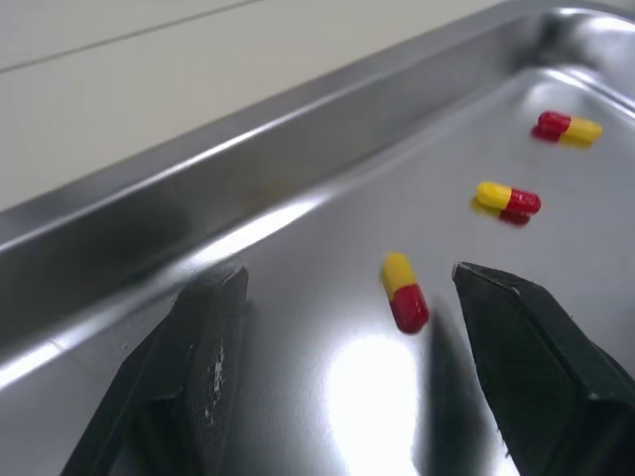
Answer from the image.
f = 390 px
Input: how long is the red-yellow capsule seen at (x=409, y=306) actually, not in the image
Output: 23 millimeters
